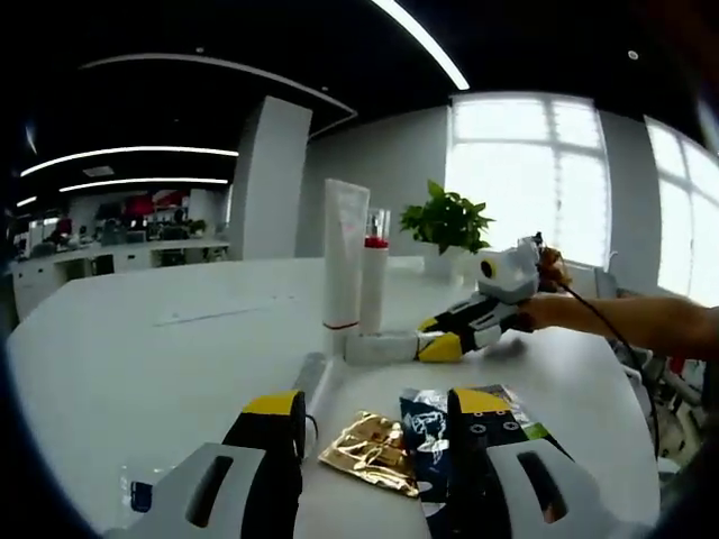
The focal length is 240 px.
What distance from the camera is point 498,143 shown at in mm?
1836

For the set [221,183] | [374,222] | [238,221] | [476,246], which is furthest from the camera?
[221,183]

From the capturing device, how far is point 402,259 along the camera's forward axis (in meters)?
1.45

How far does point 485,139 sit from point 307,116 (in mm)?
2263

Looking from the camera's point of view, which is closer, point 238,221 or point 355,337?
point 355,337

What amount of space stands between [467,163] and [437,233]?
178.1 centimetres

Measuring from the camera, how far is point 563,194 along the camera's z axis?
1.54m

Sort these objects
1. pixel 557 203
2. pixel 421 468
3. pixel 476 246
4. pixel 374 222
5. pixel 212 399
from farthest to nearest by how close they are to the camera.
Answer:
pixel 557 203 > pixel 476 246 > pixel 374 222 > pixel 212 399 > pixel 421 468

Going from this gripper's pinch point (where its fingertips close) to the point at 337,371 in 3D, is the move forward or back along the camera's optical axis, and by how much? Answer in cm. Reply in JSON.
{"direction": "forward", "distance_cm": 9.6}

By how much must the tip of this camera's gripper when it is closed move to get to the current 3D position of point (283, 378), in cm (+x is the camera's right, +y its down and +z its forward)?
(-7.6, 3.7, 6.8)

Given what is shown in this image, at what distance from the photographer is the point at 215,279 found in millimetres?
522

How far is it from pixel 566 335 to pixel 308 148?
3.93 metres

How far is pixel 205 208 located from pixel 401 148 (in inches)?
148.47

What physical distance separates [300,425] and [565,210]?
2433 mm

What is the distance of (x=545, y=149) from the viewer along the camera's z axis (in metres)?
1.56

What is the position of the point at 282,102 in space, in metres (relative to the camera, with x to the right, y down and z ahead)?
(-1.119, -2.276, 2.214)

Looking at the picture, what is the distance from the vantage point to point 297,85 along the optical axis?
1867 mm

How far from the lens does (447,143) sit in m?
2.12

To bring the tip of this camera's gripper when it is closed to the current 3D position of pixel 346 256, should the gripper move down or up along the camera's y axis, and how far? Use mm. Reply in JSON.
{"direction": "up", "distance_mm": 77}

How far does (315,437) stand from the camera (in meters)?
0.12

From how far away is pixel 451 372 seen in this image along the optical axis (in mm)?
232

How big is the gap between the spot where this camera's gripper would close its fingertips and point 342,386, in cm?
8.5

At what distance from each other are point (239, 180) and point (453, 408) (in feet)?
10.24

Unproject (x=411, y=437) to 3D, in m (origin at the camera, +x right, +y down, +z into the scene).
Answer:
(0.028, 0.105, 0.134)

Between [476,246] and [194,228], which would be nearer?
[476,246]

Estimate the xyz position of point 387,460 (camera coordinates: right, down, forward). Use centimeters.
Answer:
(1.0, 10.9, 11.5)
